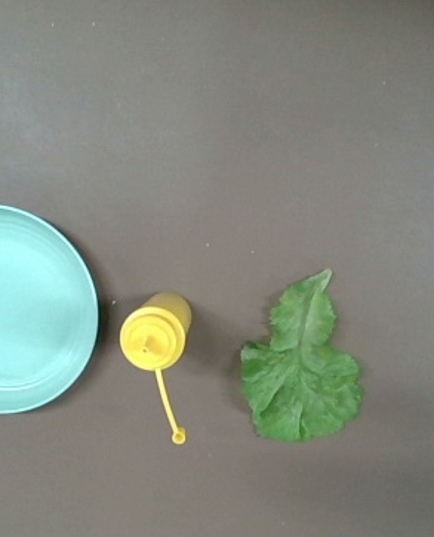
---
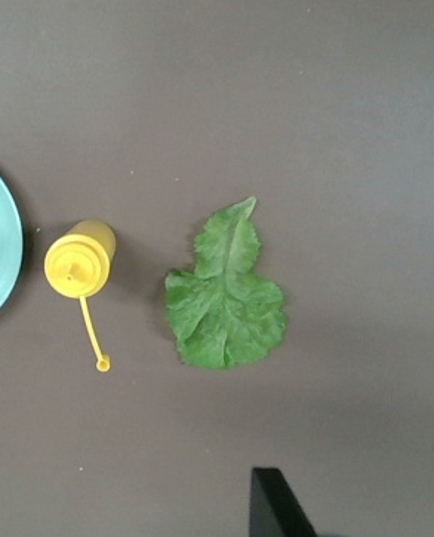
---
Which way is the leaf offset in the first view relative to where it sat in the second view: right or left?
right
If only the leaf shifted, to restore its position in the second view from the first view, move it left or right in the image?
left
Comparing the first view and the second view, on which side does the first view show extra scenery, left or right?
left
